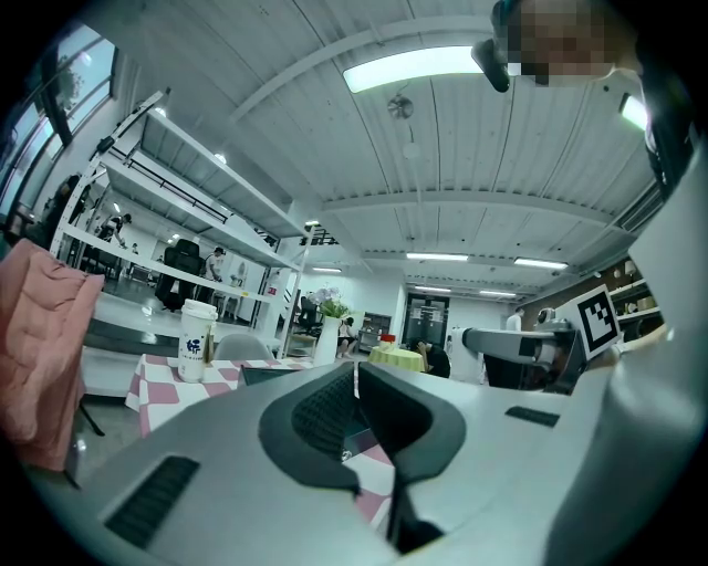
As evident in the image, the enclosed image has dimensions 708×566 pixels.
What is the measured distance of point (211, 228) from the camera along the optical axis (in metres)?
1.04

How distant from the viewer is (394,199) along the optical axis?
87.93 inches

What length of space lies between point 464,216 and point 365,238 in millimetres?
2128

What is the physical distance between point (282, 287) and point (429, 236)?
289.4cm

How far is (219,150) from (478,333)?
513.7 centimetres

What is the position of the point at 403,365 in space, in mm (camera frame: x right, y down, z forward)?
(525, 880, 1618)

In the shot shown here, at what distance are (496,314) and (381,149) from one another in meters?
5.85

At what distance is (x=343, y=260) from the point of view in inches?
196.01

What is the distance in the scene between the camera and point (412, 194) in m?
2.14

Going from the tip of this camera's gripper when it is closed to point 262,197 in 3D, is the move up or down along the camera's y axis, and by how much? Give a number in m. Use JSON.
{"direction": "up", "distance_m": 0.818}

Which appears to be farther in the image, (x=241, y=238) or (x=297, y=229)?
(x=297, y=229)

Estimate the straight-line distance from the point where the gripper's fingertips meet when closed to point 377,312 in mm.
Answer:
4855

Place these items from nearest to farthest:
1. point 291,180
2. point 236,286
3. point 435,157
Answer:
point 435,157, point 291,180, point 236,286

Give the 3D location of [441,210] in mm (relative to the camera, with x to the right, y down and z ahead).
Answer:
(1423, -1153, 2389)

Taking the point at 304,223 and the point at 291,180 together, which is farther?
the point at 304,223

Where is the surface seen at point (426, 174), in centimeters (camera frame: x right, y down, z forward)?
(93.4, -138.5, 182.3)

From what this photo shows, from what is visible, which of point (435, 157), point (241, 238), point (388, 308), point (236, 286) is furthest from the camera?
point (388, 308)

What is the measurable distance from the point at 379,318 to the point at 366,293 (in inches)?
34.42

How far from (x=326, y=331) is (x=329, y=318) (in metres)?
0.06

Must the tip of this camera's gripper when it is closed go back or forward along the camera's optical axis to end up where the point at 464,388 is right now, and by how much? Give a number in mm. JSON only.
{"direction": "back", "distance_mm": 53}

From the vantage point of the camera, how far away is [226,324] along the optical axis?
157.8cm

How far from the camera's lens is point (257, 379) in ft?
0.99

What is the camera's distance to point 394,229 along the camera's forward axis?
3.23 metres

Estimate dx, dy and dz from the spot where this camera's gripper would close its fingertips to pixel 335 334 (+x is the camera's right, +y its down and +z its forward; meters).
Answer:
(-0.088, 0.184, 0.627)

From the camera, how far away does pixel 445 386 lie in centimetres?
6.2

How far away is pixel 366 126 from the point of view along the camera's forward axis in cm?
137.7

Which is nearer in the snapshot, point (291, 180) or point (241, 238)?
point (241, 238)
